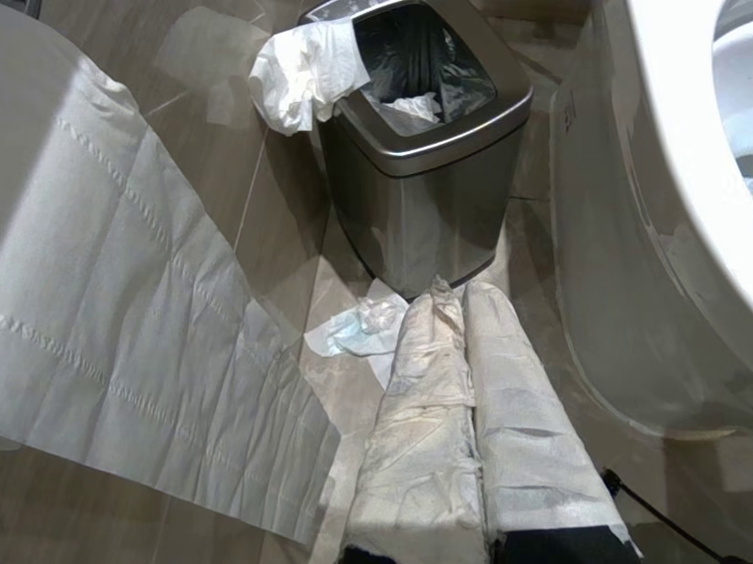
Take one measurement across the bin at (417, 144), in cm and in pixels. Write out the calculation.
Real span ≈ 21.1 cm
Edge pixels: (324, 154), (523, 133)
Apparent span = √((523 − 324)² + (154 − 133)²) = 200 px
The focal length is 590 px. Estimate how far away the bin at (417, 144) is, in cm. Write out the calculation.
Depth = focal length × real span / apparent span = 590 × 21.1 / 200 = 62.2 cm
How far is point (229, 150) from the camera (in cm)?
51.4
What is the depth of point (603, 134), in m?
0.631
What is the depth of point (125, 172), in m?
0.180
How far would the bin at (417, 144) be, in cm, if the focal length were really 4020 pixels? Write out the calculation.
Depth = focal length × real span / apparent span = 4020 × 21.1 / 200 = 424.1 cm
